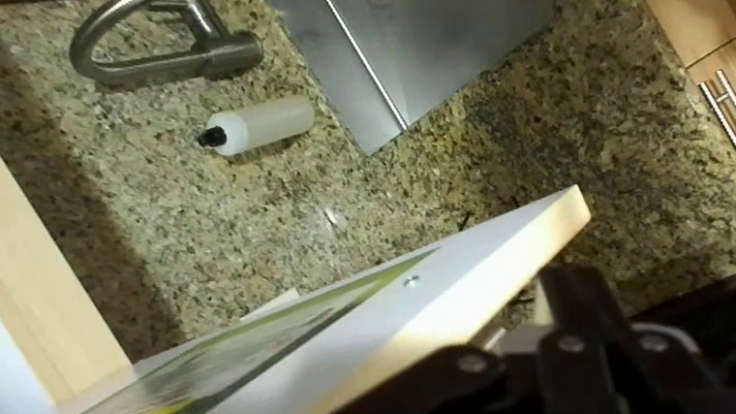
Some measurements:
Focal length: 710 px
> What's the camera depth reading for pixel (103, 357)?
A) 57.4 cm
B) 20.3 cm
C) 34.1 cm
A
> Where along the depth axis is pixel (180, 111), counting from the camera?
A) 57.7 cm
B) 110.4 cm
B
> Give me the depth of pixel (598, 153).
A) 91.1 cm
B) 55.7 cm
A
> Tell me if pixel (94, 213) is nearer to the camera than 210 cm.
A) No
B) Yes
B
> Give me the range from the camera to pixel (678, 78).
A) 82.8 cm
B) 176.7 cm
C) 38.8 cm
D) 377.1 cm
A
> Pixel (603, 191) — depth?
A) 149.9 cm
B) 92.1 cm
C) 56.6 cm
D) 244.0 cm
B
> Estimate the distance between the camera and pixel (51, 116).
A) 96.5 cm
B) 48.7 cm
C) 24.6 cm
A
